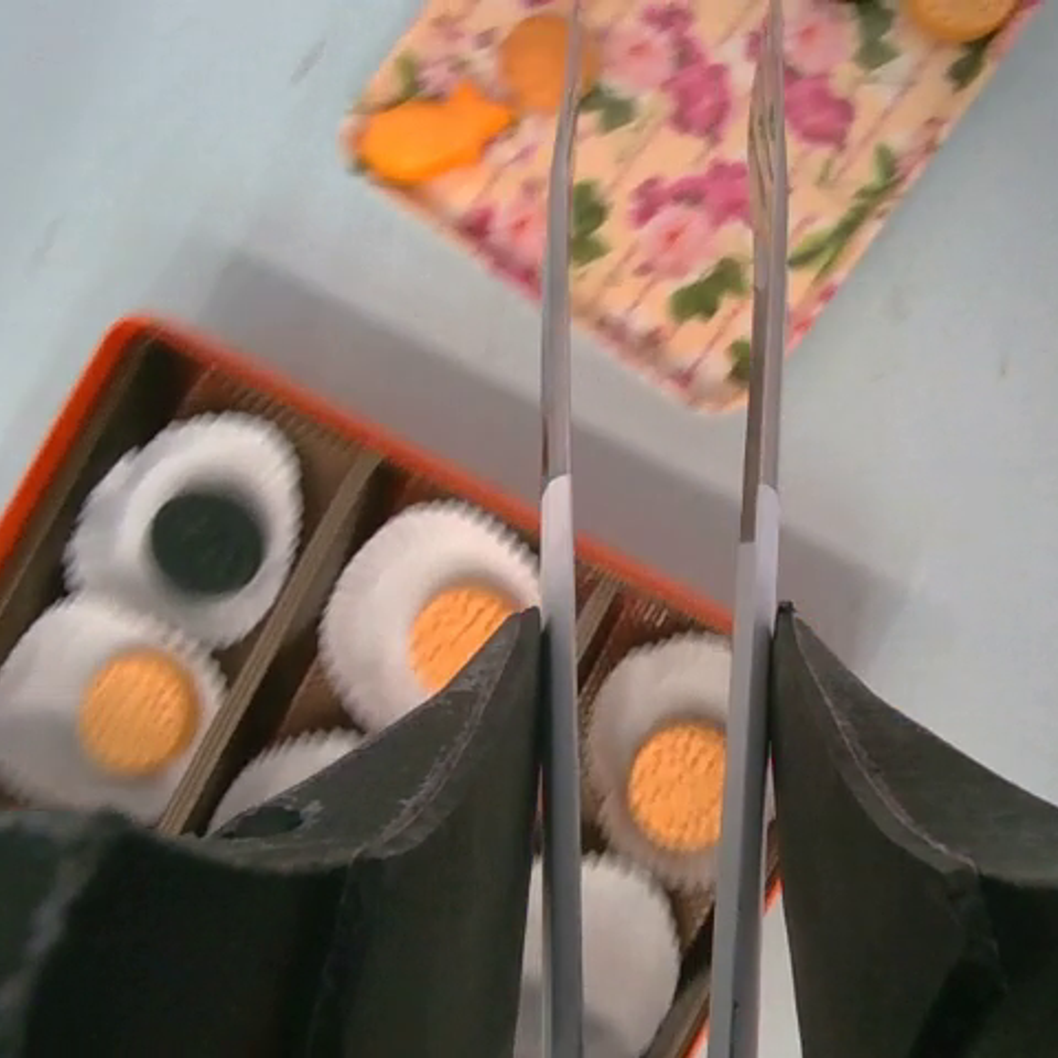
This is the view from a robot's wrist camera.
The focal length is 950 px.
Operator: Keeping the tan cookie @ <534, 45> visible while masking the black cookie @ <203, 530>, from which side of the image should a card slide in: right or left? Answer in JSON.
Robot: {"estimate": "left"}
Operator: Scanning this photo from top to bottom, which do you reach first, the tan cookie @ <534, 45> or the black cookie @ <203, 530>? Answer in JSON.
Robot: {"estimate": "the tan cookie"}
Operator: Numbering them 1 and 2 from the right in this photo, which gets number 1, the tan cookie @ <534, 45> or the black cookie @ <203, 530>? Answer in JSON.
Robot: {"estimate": "the tan cookie"}
